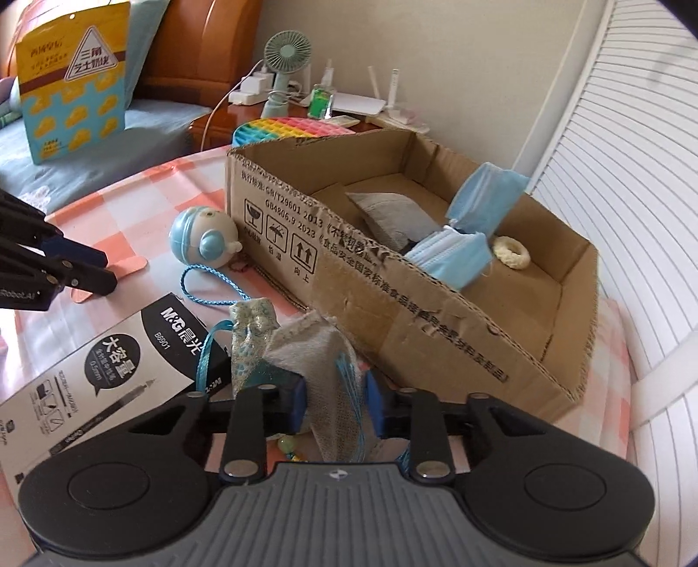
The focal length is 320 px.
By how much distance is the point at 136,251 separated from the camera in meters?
0.224

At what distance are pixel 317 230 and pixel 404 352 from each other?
80 mm

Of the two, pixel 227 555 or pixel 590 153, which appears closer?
pixel 227 555

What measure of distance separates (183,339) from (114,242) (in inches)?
5.68

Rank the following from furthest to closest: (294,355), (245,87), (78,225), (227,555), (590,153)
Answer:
(245,87)
(590,153)
(78,225)
(294,355)
(227,555)

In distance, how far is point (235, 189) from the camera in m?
0.206

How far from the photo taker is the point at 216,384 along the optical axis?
157mm

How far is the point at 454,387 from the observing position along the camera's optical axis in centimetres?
15.4

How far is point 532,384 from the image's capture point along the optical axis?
0.396 feet

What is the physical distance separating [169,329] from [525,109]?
38.39 inches

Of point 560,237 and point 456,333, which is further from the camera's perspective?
point 560,237

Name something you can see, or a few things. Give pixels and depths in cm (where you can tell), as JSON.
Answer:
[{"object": "blue-patterned sachet", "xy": [251, 336], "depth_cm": 16.1}, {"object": "cream ring", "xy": [513, 252]}, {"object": "cardboard box", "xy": [393, 297], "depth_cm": 15.6}, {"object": "grey cloth pouch", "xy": [325, 362], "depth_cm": 13.2}]

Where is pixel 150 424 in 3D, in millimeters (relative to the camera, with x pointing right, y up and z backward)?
(-49, -33, -70)

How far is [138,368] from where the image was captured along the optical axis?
0.140 meters

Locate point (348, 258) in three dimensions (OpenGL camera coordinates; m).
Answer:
(0.006, 0.020, -0.165)

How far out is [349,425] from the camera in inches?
5.13

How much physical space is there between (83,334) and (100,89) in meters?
0.612

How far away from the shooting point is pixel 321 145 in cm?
25.9
